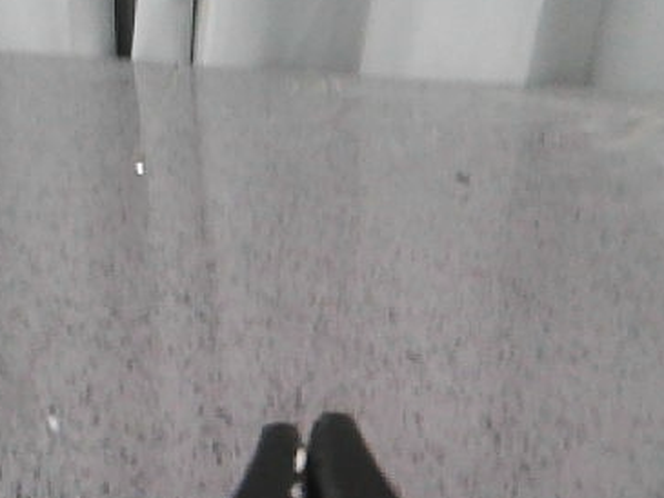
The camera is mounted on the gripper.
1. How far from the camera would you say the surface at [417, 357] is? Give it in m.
Roughly 0.302 meters.
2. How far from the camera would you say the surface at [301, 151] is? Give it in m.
Roughly 0.475 meters.
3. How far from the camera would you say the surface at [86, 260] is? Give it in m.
Roughly 0.344 meters.
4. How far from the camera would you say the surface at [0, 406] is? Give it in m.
Roughly 0.258 meters.
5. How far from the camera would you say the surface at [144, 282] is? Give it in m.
Roughly 0.332 meters.
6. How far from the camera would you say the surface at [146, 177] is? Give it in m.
Roughly 0.426 meters.
